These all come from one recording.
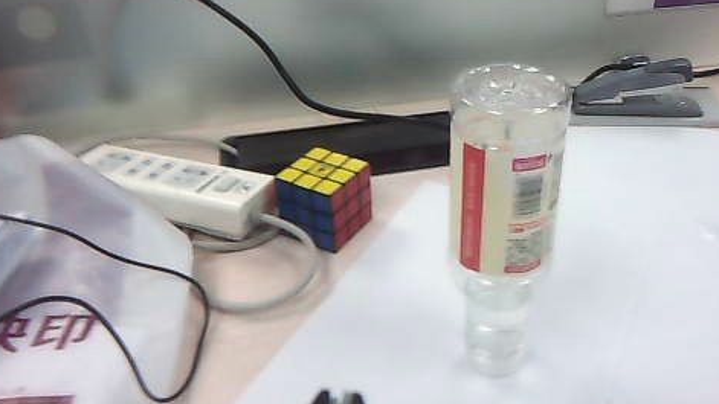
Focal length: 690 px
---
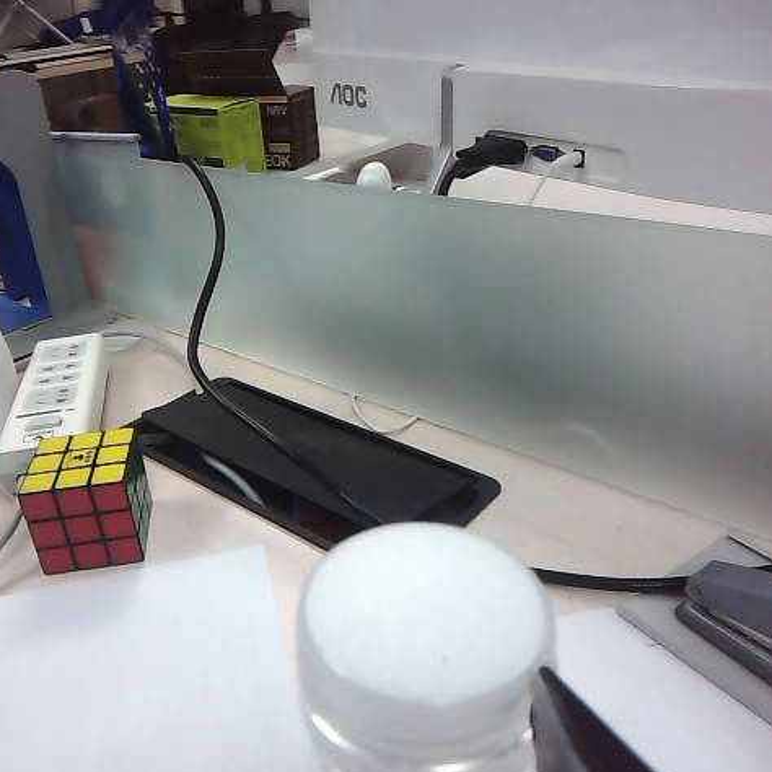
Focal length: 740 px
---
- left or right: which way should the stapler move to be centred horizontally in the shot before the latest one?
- Left.
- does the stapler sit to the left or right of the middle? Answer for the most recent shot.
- Right.
